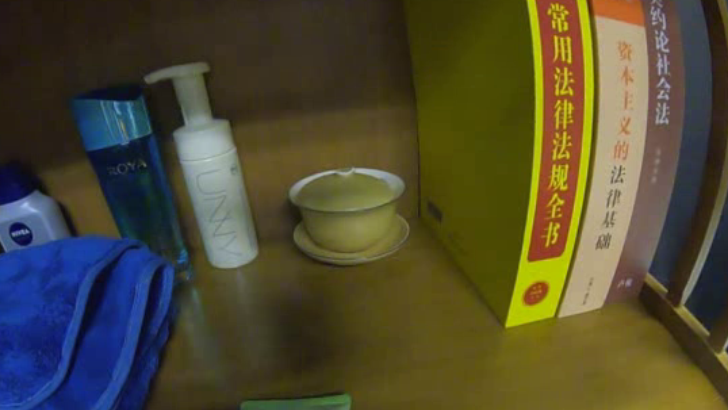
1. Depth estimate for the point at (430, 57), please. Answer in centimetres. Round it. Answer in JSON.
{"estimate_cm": 30}
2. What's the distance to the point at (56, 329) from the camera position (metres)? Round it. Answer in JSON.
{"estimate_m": 0.16}
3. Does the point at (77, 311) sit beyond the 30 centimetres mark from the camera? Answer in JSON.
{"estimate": false}
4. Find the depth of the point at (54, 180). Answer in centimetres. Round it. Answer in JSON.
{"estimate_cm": 30}
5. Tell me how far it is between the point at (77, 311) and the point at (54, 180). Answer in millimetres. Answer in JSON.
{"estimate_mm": 192}
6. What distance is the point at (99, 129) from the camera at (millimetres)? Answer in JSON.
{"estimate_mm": 241}
